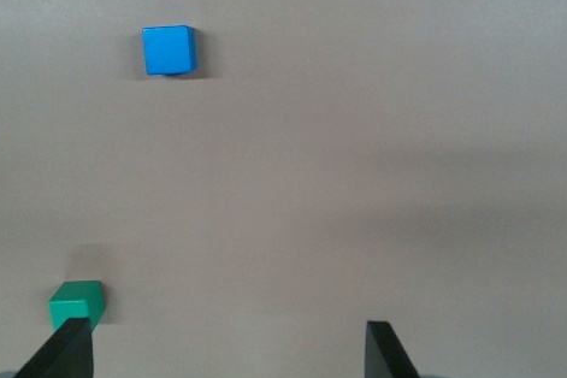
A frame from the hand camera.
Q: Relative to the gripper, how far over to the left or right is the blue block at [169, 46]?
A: 8.7cm left.
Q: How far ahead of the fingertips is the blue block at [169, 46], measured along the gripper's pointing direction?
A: 35.1cm.
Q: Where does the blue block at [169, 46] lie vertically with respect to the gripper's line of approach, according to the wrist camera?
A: 14.5cm up.
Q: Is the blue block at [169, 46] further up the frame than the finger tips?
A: Yes.
